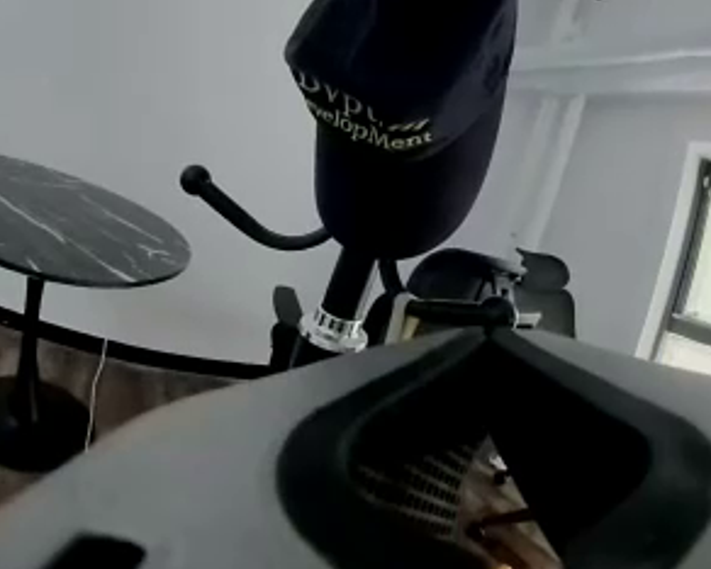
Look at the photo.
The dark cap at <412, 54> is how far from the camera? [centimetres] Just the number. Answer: 13.4
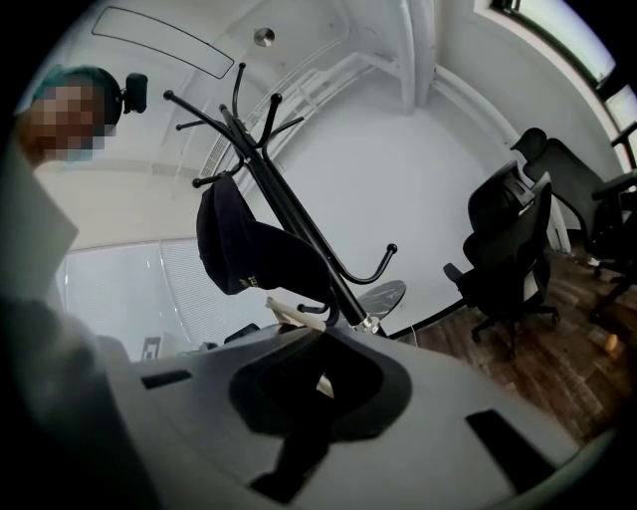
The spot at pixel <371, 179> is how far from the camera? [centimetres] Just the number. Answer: 143.9
